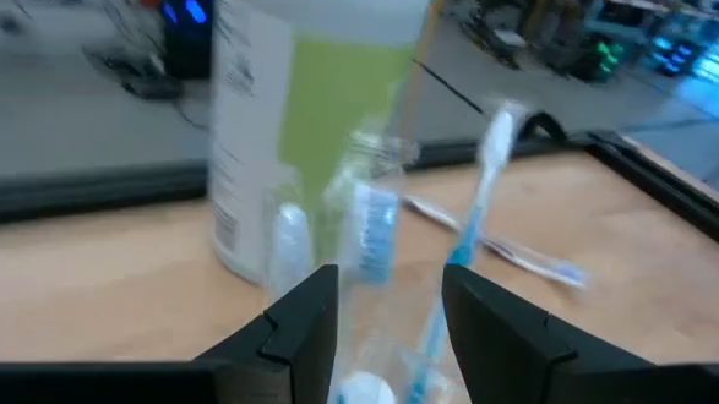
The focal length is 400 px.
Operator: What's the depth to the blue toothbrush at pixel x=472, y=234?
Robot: 220 mm
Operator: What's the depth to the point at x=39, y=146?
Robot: 1551 mm
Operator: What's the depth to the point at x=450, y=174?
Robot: 471 mm
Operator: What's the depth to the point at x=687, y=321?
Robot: 376 mm
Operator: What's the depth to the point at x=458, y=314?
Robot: 94 mm
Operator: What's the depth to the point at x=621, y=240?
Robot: 457 mm
